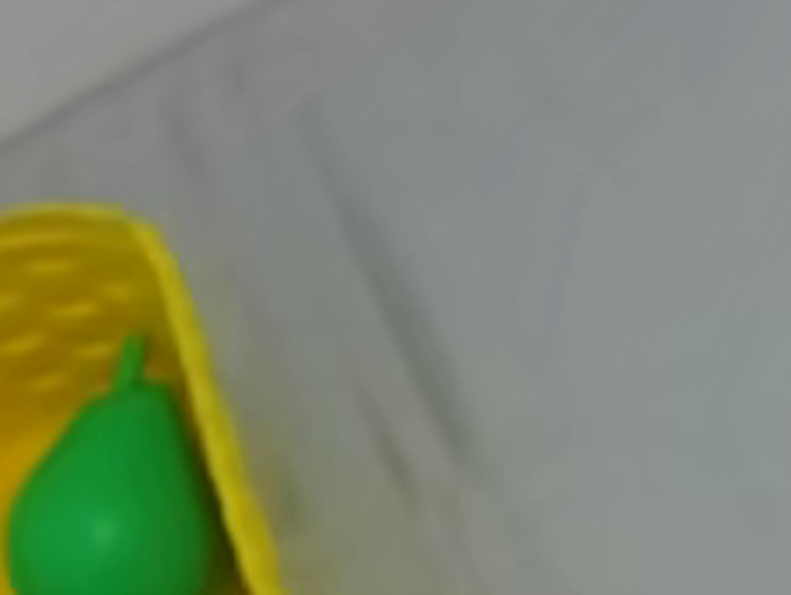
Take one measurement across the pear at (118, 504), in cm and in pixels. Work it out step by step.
Actual size ≈ 6.6 cm
Endpoints: (47, 453), (223, 580)
Size in pixels = √((223 − 47)² + (580 − 453)²) = 217 px
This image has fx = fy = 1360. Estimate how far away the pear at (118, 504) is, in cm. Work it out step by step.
Distance from the camera = focal length × actual size / size in pixels = 1360 × 6.6 / 217 = 41.4 cm
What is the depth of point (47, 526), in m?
0.385
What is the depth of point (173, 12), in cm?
52.8
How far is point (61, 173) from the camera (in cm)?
53.1
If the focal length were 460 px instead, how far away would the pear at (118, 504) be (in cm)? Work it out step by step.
Distance from the camera = focal length × actual size / size in pixels = 460 × 6.6 / 217 = 14.0 cm
